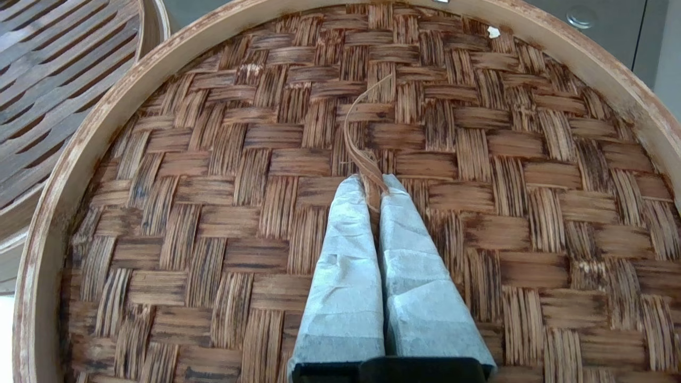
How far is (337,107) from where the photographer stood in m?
0.165

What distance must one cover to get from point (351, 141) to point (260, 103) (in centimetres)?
5.3

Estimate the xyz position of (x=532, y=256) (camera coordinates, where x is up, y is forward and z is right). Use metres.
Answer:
(-0.024, 0.127, 0.071)

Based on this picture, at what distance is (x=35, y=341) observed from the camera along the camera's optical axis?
0.133 meters

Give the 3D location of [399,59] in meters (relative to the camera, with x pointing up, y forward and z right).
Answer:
(0.067, 0.173, 0.029)

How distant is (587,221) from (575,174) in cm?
2.0

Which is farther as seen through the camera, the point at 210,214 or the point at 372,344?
the point at 210,214

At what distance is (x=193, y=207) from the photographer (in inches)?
5.94

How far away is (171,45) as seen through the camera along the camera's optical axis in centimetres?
18.4

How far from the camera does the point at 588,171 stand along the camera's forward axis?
138mm

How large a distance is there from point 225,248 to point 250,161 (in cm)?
4.0

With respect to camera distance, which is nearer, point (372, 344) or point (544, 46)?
point (372, 344)

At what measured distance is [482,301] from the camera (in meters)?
0.123

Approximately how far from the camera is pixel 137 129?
0.574 feet

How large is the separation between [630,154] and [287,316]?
15.4 centimetres

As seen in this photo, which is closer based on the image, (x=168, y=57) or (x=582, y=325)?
(x=582, y=325)

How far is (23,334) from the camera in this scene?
0.440 feet
